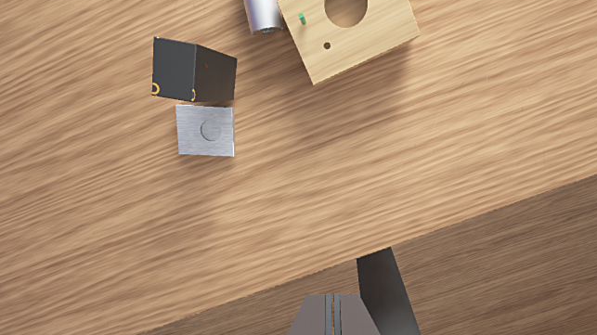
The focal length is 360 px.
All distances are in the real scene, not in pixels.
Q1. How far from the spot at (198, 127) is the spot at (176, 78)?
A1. 12.1 cm

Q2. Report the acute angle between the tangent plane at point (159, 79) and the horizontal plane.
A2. 0°

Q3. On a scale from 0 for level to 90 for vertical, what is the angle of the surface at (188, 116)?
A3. 0°

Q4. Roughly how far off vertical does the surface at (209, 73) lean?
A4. 0°

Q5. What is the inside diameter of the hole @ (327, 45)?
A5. 0.7 cm

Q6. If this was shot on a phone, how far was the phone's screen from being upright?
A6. 77°

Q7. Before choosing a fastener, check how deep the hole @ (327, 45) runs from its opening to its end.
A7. 0.7 cm

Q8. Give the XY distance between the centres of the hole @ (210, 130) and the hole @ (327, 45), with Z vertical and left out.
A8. 15.5 cm

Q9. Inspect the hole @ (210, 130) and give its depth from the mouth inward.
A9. 0.5 cm

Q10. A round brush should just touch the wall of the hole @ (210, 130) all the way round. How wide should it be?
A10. 2.3 cm

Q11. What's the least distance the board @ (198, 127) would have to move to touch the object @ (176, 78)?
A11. 0.7 cm

